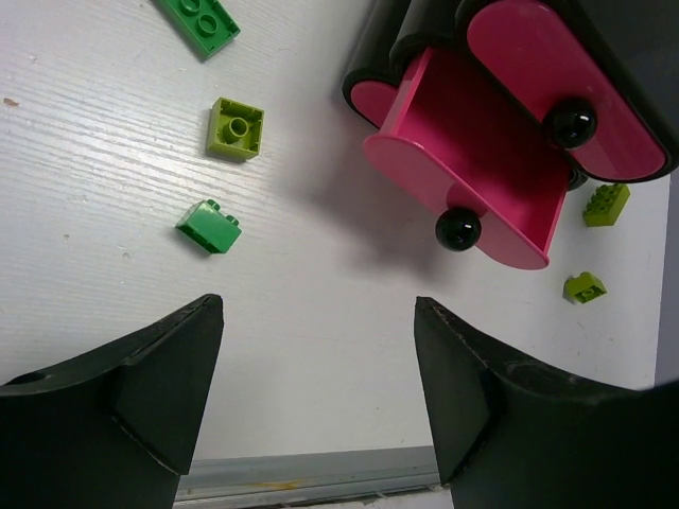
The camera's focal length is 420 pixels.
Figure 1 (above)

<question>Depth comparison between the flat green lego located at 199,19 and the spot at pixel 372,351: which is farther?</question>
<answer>The spot at pixel 372,351</answer>
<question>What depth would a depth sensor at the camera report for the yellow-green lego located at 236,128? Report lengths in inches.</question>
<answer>11.5 inches</answer>
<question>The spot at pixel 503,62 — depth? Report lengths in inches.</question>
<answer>9.5 inches</answer>
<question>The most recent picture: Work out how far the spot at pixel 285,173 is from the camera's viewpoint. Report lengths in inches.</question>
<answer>12.7 inches</answer>
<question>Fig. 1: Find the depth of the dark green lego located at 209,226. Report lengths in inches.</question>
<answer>10.3 inches</answer>
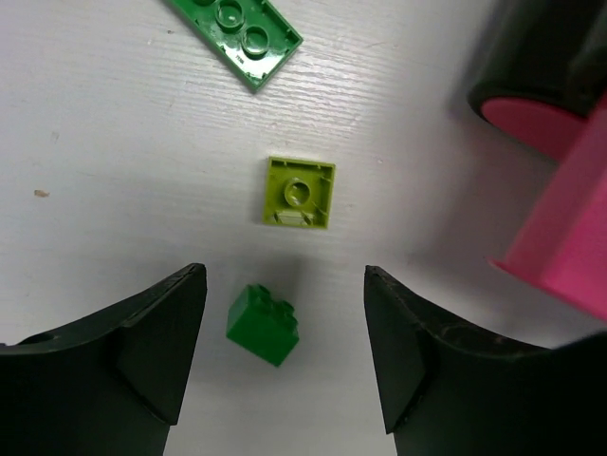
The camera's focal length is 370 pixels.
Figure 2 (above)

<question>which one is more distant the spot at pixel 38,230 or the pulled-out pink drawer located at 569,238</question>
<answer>The spot at pixel 38,230</answer>
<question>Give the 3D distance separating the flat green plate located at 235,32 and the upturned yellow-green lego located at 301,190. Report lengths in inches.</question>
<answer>3.1 inches</answer>
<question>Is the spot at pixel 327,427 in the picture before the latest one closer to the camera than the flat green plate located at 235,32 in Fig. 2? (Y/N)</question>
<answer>N</answer>
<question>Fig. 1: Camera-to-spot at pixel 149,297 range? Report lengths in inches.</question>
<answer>10.7 inches</answer>
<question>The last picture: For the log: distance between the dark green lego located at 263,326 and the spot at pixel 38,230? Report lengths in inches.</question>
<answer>4.9 inches</answer>
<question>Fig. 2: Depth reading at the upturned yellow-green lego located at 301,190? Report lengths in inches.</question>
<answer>7.2 inches</answer>
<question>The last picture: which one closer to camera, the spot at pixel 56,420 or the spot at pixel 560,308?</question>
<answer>The spot at pixel 56,420</answer>
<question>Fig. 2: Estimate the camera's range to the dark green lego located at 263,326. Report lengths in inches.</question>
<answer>7.1 inches</answer>
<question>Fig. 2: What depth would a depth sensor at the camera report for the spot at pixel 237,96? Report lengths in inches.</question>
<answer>7.3 inches</answer>
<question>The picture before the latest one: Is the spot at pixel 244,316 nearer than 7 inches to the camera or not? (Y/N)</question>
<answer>N</answer>
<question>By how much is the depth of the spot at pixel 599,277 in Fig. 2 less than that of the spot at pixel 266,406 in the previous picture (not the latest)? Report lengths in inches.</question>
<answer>8.2 inches</answer>
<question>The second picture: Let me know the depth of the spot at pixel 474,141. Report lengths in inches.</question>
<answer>8.1 inches</answer>
